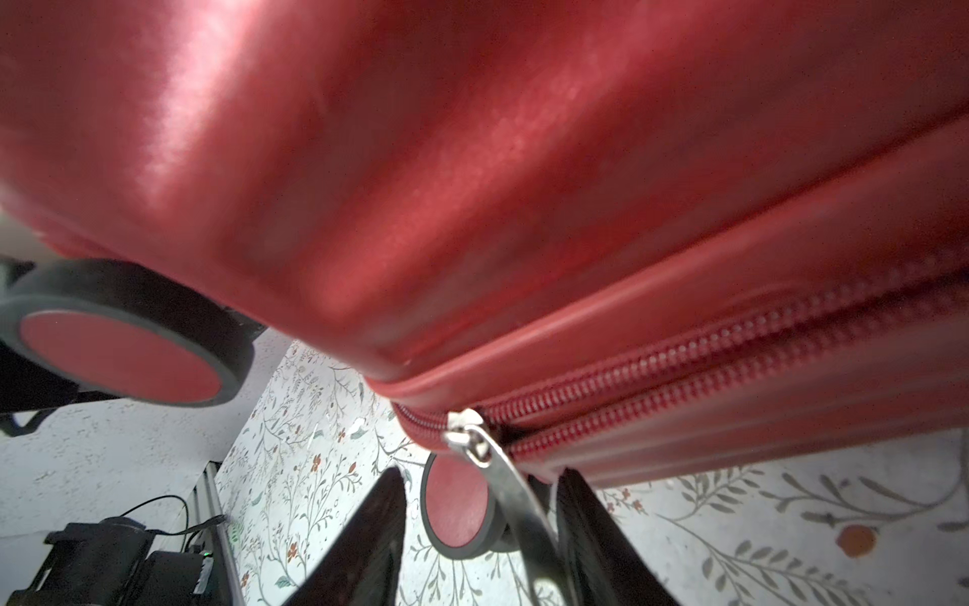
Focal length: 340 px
the suitcase at x=472, y=183 up/down from approach axis (gripper frame): Up 8.0 cm.
